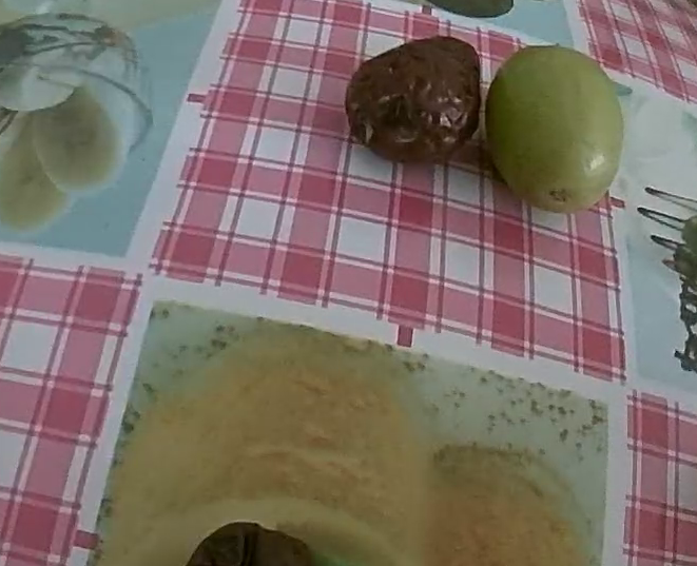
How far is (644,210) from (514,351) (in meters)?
0.079

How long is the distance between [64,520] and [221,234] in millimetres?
79

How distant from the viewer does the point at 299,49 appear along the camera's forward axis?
201 millimetres

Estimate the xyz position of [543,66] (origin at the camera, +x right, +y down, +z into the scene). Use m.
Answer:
(0.054, -0.061, 0.166)

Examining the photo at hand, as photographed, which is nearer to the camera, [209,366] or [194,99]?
[209,366]

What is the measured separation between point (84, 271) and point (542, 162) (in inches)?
4.62

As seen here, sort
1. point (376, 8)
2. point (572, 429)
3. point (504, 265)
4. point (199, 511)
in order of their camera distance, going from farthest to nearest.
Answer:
point (376, 8)
point (504, 265)
point (572, 429)
point (199, 511)

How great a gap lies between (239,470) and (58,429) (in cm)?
4.1

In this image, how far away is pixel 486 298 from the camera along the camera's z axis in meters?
0.165

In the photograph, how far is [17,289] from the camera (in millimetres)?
143

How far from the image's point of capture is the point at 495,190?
185mm

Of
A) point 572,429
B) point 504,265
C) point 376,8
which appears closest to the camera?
point 572,429

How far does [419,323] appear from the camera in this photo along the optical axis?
15.7 cm

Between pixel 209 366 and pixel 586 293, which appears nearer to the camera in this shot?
pixel 209 366

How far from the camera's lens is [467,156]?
0.622 ft

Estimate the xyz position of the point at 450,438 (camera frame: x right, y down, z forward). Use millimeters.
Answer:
(24, 34, 144)

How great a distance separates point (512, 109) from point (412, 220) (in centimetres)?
4.1

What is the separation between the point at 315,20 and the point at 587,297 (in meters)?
0.123

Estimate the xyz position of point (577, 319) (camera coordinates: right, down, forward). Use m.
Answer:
(0.062, 0.007, 0.168)

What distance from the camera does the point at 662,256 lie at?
188 millimetres

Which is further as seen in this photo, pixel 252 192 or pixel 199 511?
pixel 252 192

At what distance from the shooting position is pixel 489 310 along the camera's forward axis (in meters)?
0.163

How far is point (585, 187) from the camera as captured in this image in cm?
16.3
